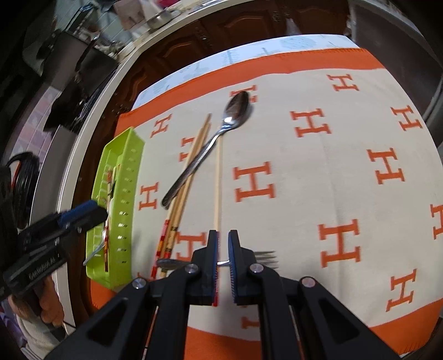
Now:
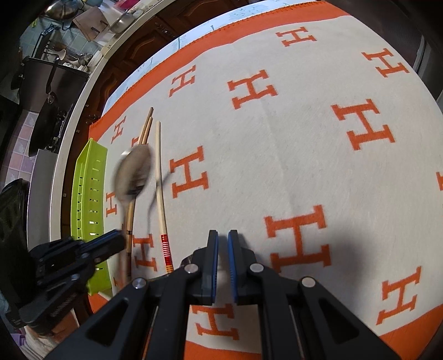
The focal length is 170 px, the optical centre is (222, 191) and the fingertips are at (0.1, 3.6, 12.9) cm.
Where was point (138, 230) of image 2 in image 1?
[187, 227]
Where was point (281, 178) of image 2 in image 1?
[331, 197]
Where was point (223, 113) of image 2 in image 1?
[287, 138]
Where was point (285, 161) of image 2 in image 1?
[335, 185]
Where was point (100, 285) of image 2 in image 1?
[121, 280]
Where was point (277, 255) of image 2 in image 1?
[325, 253]
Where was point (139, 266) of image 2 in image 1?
[181, 262]
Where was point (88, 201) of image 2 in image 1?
[121, 190]
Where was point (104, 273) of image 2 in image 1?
[127, 267]
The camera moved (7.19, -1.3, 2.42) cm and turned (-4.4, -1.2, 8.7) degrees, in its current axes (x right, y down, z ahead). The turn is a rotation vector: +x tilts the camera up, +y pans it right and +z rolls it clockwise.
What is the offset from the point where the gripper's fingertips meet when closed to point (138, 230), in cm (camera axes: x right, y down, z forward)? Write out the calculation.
Same point in image 1: (187, 227)
Lens distortion: too large to triangulate
Depth ≈ 19.3 cm
Right of the camera ≈ -10.6 cm
Down from the camera ≈ 5.0 cm
Offset = (right, down, depth) − fingertips = (-10.6, 5.0, 19.3) − (0.1, 3.6, 12.9) = (-10.7, 1.4, 6.4) cm
Is that point where the fingertips would close? no
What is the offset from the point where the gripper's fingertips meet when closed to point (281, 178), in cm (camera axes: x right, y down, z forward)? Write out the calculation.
Same point in image 1: (331, 197)
Lens distortion: too large to triangulate
Depth ≈ 12.4 cm
Right of the camera ≈ 4.5 cm
Down from the camera ≈ -1.0 cm
Offset = (right, down, depth) − fingertips = (4.5, -1.0, 12.4) − (0.1, 3.6, 12.9) = (4.4, -4.6, -0.5) cm
Is that point where the fingertips would close? no
